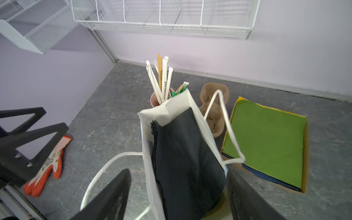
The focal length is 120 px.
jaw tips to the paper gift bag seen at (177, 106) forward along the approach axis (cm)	17.4
